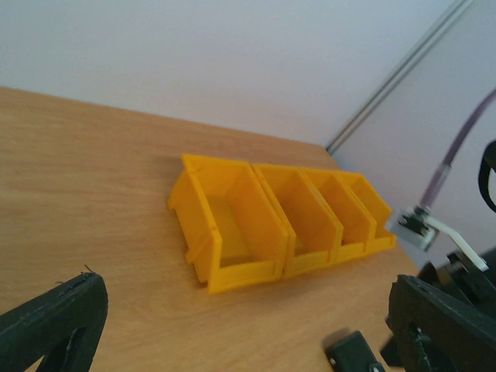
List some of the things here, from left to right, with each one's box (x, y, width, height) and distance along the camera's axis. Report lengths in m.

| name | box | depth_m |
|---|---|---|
| yellow plastic bin | [168, 154, 120, 139] | 0.471 |
| yellow plastic bin | [252, 164, 91, 113] | 0.524 |
| yellow plastic bin | [302, 168, 75, 96] | 0.589 |

